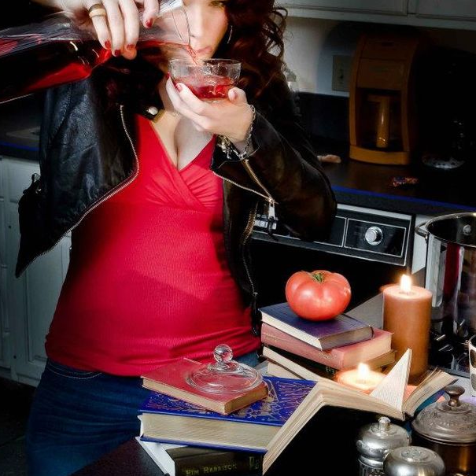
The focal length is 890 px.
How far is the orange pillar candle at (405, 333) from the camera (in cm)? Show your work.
Endpoints: (410, 276), (410, 381)
Real span ≈ 15.3 cm
Span in pixels = 381 − 276 = 105 px
Depth = focal length × real span ÷ span in pixels = 890 × 15.3 ÷ 105 = 129.7 cm
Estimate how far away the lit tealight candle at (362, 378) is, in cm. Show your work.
Endpoints: (337, 373), (377, 386)
Real span ≈ 5.4 cm
Span in pixels = √((377 − 337)² + (386 − 373)²) = 42 px
Depth = focal length × real span ÷ span in pixels = 890 × 5.4 ÷ 42 = 114.4 cm
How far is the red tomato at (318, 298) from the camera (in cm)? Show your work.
Endpoints: (284, 293), (351, 293)
Real span ≈ 9.6 cm
Span in pixels = 351 − 284 = 67 px
Depth = focal length × real span ÷ span in pixels = 890 × 9.6 ÷ 67 = 127.5 cm
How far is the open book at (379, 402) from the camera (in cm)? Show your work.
Endpoints: (266, 452), (454, 379)
Real span ≈ 22.9 cm
Span in pixels = √((454 − 266)² + (452 − 379)²) = 202 px
Depth = focal length × real span ÷ span in pixels = 890 × 22.9 ÷ 202 = 100.9 cm
